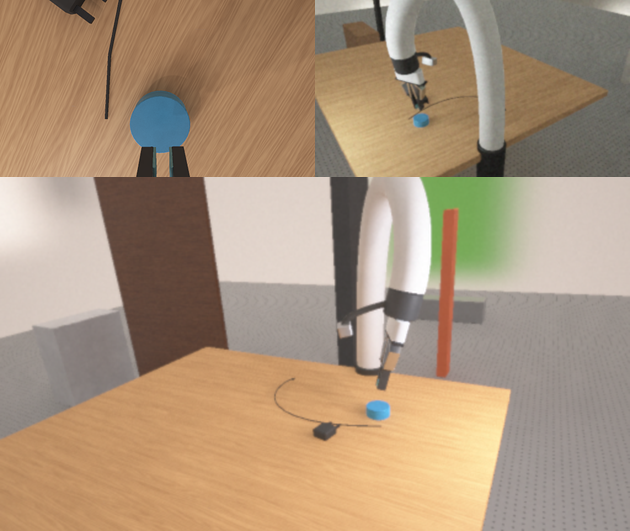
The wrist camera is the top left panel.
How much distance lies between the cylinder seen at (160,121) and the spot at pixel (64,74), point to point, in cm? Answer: About 10.3 centimeters.
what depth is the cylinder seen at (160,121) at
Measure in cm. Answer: About 17.9 centimeters.
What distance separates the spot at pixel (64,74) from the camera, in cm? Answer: About 19.7 centimeters.
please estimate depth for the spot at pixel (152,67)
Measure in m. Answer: About 0.194 meters.
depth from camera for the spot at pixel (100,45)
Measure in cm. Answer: About 19.1 centimeters.
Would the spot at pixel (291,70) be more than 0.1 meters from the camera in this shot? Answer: Yes.
